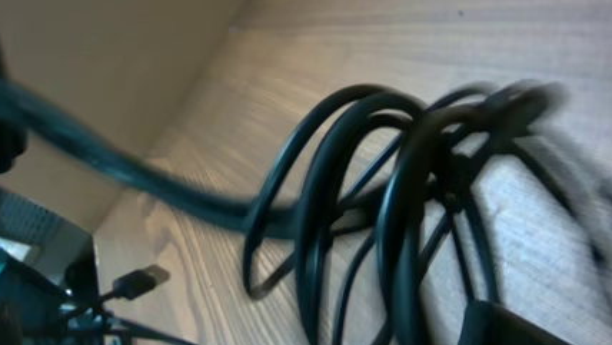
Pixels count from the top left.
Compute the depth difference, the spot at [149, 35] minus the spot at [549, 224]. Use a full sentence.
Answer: The offset in depth of the spot at [149, 35] relative to the spot at [549, 224] is 551 mm.
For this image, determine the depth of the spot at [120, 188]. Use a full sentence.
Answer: The distance from the camera to the spot at [120, 188] is 914 mm.
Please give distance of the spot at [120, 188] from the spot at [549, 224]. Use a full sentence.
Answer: A string stretched from the spot at [120, 188] to the spot at [549, 224] would measure 815 mm.
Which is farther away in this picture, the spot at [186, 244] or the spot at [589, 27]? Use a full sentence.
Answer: When the spot at [186, 244] and the spot at [589, 27] are compared by camera distance, the farther is the spot at [186, 244].
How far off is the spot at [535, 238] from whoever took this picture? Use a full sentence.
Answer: The range from the camera to the spot at [535, 238] is 286 mm.
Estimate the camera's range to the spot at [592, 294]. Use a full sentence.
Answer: In this image, the depth of the spot at [592, 294] is roughly 254 mm.
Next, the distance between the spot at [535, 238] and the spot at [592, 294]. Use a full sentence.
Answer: The straight-line distance between the spot at [535, 238] and the spot at [592, 294] is 42 mm.
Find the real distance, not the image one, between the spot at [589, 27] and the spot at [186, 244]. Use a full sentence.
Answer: The vector from the spot at [589, 27] to the spot at [186, 244] has a length of 478 mm.
